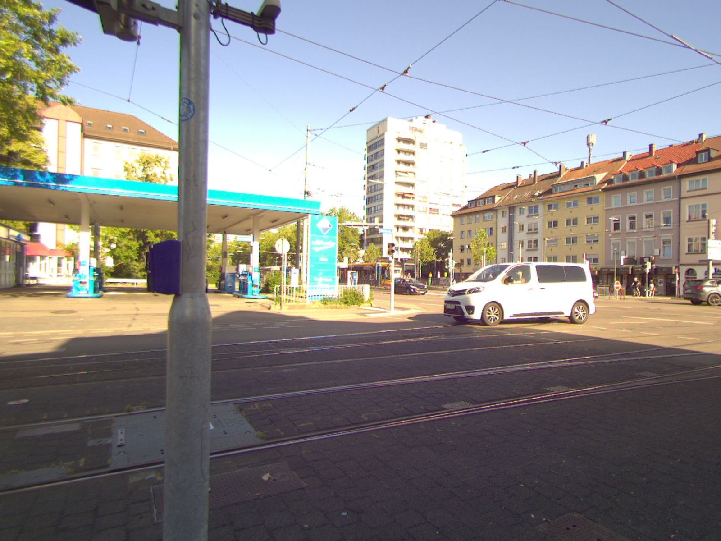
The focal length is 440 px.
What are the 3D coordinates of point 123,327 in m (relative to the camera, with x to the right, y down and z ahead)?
(-6.28, 1.46, 12.10)

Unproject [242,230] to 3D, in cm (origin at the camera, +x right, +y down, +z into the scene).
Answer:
(-985, -321, 3771)

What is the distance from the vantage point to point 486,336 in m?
9.81

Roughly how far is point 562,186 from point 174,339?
70.1 metres

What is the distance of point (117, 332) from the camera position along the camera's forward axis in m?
11.0

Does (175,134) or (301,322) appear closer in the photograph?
(175,134)

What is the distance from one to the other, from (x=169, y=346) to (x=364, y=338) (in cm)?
376

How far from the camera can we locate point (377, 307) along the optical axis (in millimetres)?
19038

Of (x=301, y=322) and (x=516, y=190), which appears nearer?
(x=301, y=322)

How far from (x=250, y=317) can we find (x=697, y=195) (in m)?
57.8

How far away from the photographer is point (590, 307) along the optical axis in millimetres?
13948

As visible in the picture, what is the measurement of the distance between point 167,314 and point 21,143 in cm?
4300

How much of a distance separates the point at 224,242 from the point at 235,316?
20.6 metres

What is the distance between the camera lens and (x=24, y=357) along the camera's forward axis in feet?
23.4

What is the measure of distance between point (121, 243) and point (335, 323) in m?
45.9

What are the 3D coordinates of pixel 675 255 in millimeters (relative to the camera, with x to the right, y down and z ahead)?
(38944, -1751, 52963)

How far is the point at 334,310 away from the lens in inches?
678

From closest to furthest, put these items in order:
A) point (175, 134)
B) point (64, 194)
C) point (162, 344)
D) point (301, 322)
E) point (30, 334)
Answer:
point (175, 134) < point (162, 344) < point (30, 334) < point (301, 322) < point (64, 194)

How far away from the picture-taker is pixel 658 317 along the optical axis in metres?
14.8

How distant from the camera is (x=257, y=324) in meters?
12.5

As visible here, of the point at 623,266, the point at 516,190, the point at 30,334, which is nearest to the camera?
the point at 30,334

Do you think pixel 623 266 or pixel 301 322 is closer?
pixel 301 322

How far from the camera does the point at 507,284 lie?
510 inches
